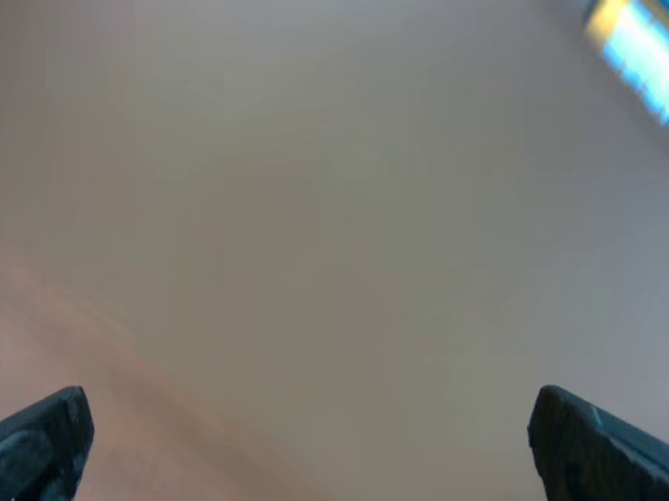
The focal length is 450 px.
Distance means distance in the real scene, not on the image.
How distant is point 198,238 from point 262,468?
0.336 metres

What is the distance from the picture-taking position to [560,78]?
2.057 feet

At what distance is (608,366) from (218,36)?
764 millimetres

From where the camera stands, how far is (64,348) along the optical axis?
0.533 metres

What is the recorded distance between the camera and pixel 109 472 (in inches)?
17.25

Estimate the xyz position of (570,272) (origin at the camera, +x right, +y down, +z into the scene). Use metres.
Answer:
(0.353, 0.032, 0.691)

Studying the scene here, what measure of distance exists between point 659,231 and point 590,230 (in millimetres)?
106

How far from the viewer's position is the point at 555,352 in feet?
2.361

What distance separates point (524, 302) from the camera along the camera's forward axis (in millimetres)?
697

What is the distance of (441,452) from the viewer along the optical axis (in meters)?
0.745

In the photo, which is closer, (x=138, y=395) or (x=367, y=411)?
(x=138, y=395)

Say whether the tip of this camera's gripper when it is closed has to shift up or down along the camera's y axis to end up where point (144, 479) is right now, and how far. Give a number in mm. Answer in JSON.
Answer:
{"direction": "down", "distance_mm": 207}

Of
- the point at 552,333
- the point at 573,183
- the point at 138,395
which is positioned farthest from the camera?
the point at 552,333

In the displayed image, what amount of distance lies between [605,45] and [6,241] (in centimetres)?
87.2

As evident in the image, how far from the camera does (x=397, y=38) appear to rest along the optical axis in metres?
0.602

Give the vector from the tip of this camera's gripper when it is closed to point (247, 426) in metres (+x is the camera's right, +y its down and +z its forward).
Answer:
(-0.129, 0.236, 0.590)

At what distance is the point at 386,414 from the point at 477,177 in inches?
15.37

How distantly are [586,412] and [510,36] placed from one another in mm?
645

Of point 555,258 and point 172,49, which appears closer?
point 172,49

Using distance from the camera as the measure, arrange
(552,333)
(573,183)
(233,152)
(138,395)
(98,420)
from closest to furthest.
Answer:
1. (98,420)
2. (138,395)
3. (233,152)
4. (573,183)
5. (552,333)

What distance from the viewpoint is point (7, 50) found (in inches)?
22.44

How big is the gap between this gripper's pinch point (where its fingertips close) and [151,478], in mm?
471

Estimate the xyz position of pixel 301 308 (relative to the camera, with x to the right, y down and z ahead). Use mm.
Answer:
(-50, 86, 675)

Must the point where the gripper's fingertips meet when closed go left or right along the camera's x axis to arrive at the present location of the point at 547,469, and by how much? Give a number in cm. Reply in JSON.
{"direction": "right", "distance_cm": 4.8}

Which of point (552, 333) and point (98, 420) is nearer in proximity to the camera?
point (98, 420)

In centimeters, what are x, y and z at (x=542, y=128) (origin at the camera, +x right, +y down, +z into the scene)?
(29.0, -17.0, 64.1)

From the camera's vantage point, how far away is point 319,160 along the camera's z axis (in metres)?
0.630
